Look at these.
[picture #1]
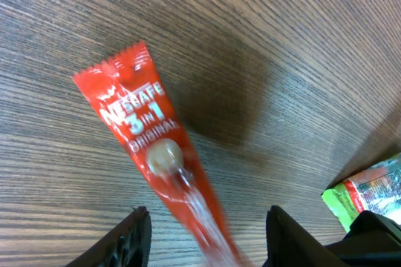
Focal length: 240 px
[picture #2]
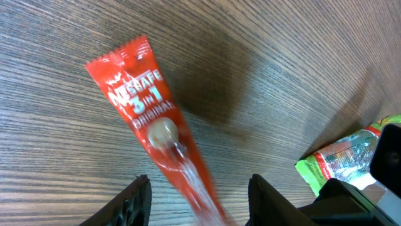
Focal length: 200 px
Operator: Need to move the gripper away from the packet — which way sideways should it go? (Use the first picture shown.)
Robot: Left.
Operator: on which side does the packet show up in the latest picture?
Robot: Right.
